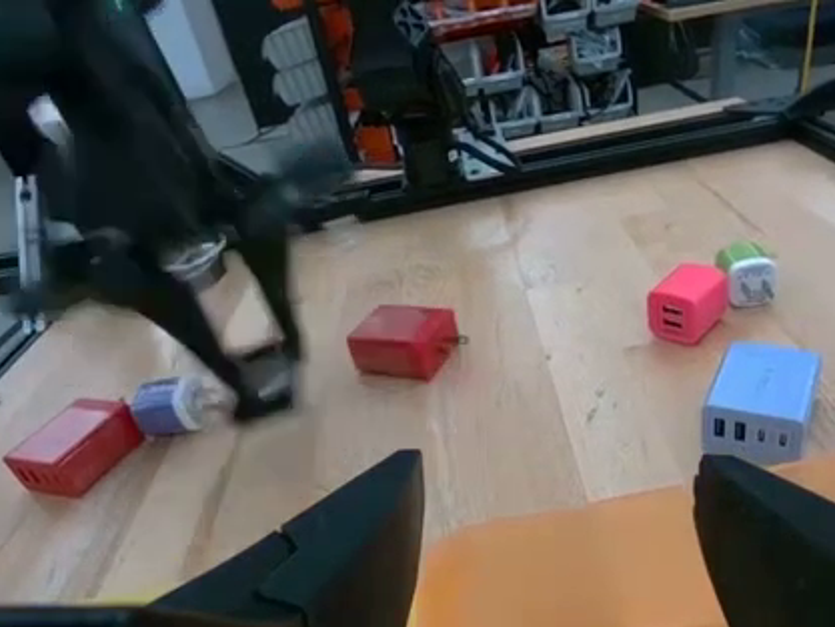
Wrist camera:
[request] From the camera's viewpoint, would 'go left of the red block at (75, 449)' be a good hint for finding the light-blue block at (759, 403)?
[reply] No.
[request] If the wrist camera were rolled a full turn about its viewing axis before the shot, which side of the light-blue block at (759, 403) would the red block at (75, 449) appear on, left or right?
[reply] Left.
